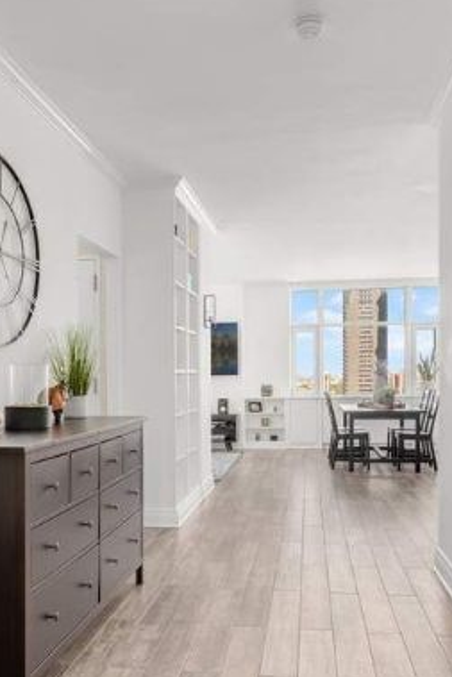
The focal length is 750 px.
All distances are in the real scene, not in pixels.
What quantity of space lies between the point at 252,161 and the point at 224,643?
3.27 meters

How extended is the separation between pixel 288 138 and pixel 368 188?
148 cm

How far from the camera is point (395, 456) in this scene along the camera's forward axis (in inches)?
362

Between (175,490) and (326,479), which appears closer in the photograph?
(175,490)

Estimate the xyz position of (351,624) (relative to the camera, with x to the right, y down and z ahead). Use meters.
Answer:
(0.56, 1.28, 3.31)

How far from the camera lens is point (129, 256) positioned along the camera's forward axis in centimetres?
563

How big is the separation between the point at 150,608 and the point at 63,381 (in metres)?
1.20

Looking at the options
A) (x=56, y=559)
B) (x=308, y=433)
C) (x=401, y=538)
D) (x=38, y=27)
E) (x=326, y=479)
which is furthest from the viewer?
(x=308, y=433)

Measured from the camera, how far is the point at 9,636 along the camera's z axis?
7.87 feet

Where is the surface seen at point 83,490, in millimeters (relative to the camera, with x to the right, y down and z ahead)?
(-578, 615, 3008)

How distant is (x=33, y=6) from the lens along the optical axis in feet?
9.77

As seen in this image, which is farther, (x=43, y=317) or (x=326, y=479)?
(x=326, y=479)

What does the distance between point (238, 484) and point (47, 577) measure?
5.29 m

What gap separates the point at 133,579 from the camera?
159 inches

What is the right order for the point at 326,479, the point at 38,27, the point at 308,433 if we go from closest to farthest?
the point at 38,27 → the point at 326,479 → the point at 308,433

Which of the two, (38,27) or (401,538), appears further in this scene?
(401,538)

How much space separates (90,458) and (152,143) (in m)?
2.36

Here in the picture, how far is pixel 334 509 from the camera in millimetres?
6260

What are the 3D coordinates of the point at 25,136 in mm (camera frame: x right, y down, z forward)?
(-1002, -1005, 3808)

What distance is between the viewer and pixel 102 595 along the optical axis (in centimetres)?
323

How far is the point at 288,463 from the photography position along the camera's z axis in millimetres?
9672

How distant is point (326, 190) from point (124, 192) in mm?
1599

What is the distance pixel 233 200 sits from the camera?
20.9ft
